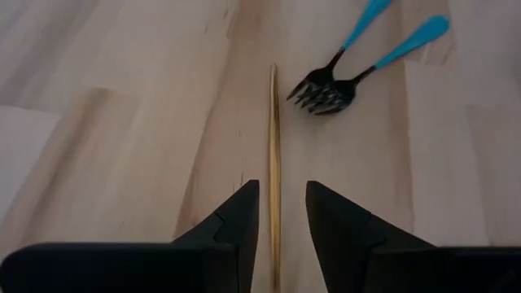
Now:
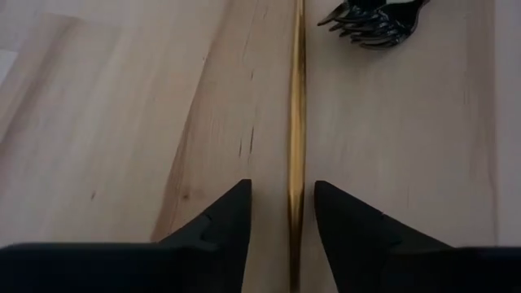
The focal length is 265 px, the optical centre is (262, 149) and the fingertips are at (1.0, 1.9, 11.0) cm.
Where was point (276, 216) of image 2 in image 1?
[261, 240]
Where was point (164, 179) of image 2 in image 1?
[176, 211]
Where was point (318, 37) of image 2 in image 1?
[287, 109]
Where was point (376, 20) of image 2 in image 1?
[327, 92]
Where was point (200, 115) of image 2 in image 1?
[203, 163]
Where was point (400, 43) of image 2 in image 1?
[343, 109]
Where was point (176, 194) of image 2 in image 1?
[186, 223]
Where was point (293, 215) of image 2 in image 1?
[273, 239]
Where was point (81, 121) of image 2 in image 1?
[112, 168]
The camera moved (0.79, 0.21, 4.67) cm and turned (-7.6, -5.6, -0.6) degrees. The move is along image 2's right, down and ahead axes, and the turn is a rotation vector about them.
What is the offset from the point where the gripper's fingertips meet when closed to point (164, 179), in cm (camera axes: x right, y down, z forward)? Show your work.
In image 1: (176, 211)
Lens distortion: small
Without the rotation = (176, 211) rotated by (7.6, 5.6, 0.6) degrees = (205, 173)
Disparity in x = 205 - 164 = 41 px
Pixels from centre = 205 - 262 = -57 px
Depth = (focal length · move right - pixels from centre · move ahead) / disparity = (265 · 0.79 - (-57) · 4.67) / 41 = (209.35 - (-266.19)) / 41 = 475.54 / 41 = 11.6 cm
Right of the camera = (x - centre x) · depth / focal length = (164 - 262) · 11.6 / 265 = -4.3 cm
Down from the camera = (y - centre y) · depth / focal length = (179 - 149) · 11.6 / 265 = 1.3 cm
From the fingertips = (right, down, depth) - fingertips = (-4.3, 1.3, 11.6) - (1.0, 1.9, 11.0) = (-5.3, -0.6, 0.6) cm
Between the fingers? no
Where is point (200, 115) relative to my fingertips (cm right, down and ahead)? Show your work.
In image 1: (203, 163)
Lens distortion: small
Without the rotation = (203, 163) rotated by (7.6, 5.6, 0.6) degrees = (230, 127)
Disparity in x = 230 - 200 = 30 px
Pixels from centre = 230 - 262 = -32 px
Depth = (focal length · move right - pixels from centre · move ahead) / disparity = (265 · 0.79 - (-32) · 4.67) / 30 = (209.35 - (-149.44)) / 30 = 358.79 / 30 = 12.0 cm
Right of the camera = (x - centre x) · depth / focal length = (200 - 262) · 12.0 / 265 = -2.8 cm
Down from the camera = (y - centre y) · depth / focal length = (115 - 149) · 12.0 / 265 = -1.5 cm
From the fingertips = (right, down, depth) - fingertips = (-2.8, -1.5, 12.0) - (1.0, 1.9, 11.0) = (-3.8, -3.4, 1.0) cm
Between the fingers? no
